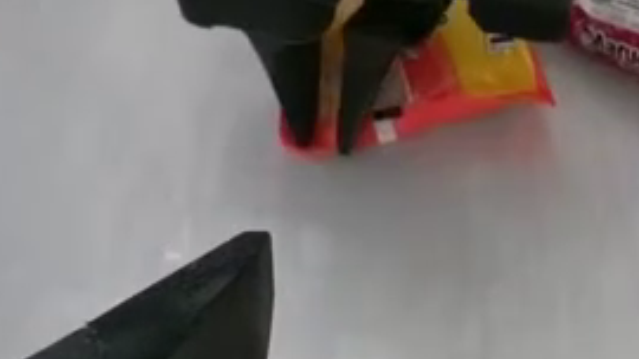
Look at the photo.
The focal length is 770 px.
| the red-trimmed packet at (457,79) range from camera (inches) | 11.5 |
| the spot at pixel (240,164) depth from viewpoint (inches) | 13.2 |
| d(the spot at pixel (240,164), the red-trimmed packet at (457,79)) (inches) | 4.0 |
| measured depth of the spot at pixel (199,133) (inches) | 13.7 |
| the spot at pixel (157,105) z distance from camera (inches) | 14.3 |
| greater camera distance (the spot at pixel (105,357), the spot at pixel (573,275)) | spot at pixel (573,275) |
